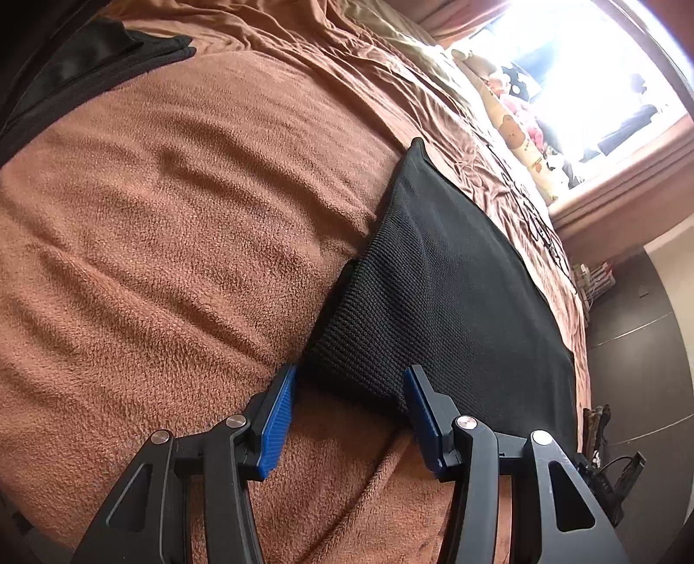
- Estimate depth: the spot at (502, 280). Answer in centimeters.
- Depth: 27.2 cm.
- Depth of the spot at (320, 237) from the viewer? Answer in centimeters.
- Approximately 15.8 cm.
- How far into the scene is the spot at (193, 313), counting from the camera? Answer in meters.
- Approximately 0.100 m.
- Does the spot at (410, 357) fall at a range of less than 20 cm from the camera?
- yes
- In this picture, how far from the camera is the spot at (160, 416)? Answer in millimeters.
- Looks like 76 mm.
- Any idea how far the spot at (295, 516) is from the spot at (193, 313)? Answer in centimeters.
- About 10.1 cm.
